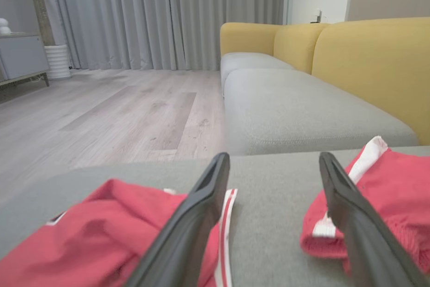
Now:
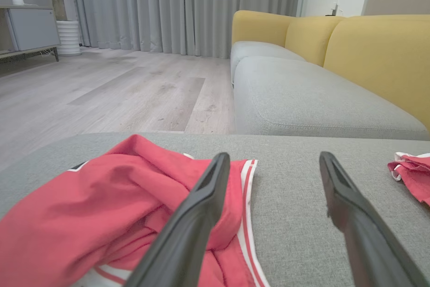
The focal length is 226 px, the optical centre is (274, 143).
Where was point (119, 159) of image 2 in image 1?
[96, 207]
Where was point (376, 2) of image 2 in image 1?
[358, 7]
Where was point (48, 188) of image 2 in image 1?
[26, 246]
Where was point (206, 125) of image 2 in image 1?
[199, 141]
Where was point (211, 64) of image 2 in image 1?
[201, 77]
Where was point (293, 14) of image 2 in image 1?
[280, 20]
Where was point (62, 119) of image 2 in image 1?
[54, 146]
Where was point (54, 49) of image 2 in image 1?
[44, 74]
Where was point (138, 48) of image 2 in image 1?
[128, 66]
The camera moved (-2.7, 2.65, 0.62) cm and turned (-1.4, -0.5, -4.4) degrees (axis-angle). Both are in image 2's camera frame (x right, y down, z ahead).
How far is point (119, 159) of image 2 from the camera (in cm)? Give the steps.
Same point in image 1: (96, 207)
Lens distortion: too large to triangulate
Estimated depth ≈ 17.6 cm
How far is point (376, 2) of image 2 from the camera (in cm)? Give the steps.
Same point in image 1: (358, 7)
Lens distortion: small
With the camera's turn undone = (358, 7) rotated by (1.4, 0.5, 4.4) degrees = (372, 6)
Shift in x = 372 - 376 = -4 px, too small to triangulate
Estimated depth ≈ 154.2 cm
